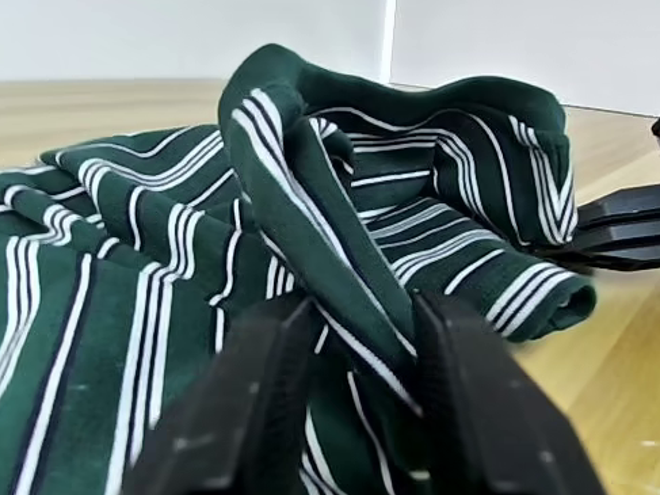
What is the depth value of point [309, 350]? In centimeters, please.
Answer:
9.0 centimeters
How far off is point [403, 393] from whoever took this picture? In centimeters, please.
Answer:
8.7 centimeters
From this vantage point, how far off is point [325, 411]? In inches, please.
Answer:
3.9 inches
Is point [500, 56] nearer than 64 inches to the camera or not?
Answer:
yes
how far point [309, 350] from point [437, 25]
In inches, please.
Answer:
35.7 inches
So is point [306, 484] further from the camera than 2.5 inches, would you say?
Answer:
yes
